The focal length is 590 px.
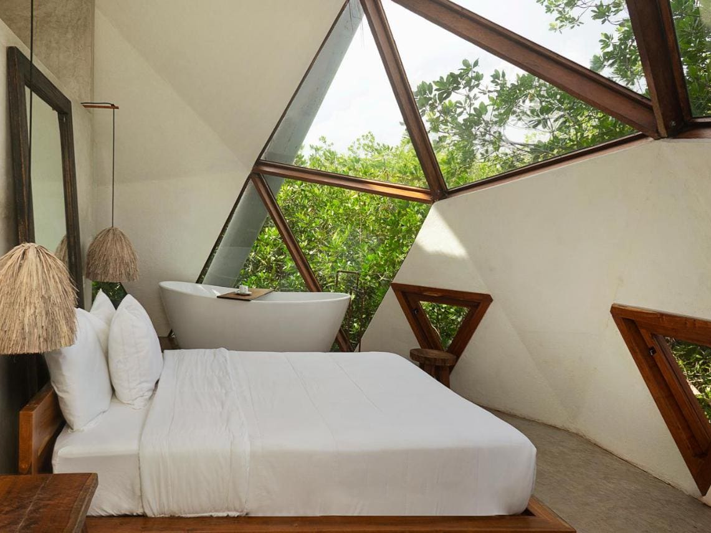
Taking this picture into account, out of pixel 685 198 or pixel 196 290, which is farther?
pixel 196 290

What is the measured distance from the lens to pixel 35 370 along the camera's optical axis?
2.77 meters

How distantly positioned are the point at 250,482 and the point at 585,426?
2.74 metres

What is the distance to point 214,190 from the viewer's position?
20.0ft

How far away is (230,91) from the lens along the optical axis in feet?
17.6

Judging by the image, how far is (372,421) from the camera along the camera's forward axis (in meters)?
2.69

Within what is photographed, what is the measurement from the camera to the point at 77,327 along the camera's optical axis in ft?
8.25

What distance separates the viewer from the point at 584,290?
398cm

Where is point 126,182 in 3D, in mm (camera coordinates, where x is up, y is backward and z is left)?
(799, -5653, 2180)

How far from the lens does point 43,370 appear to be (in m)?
2.90

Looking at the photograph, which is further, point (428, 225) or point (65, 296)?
point (428, 225)

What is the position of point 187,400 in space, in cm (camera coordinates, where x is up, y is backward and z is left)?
(-64, -284, 81)

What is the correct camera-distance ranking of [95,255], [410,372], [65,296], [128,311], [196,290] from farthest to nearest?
[196,290]
[95,255]
[410,372]
[128,311]
[65,296]

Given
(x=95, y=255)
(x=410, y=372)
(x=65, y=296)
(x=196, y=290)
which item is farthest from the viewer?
(x=196, y=290)

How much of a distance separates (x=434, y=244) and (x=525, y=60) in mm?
2026

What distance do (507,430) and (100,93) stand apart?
4404 millimetres

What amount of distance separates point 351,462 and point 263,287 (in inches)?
169

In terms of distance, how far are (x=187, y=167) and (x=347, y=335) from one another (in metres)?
2.38

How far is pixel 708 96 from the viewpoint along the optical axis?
3.08 meters

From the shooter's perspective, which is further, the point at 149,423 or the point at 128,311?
the point at 128,311

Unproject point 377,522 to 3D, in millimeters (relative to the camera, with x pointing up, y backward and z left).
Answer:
(-1046, -2395, -92)

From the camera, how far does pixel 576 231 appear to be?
3.98 meters

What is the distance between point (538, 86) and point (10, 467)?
367 cm
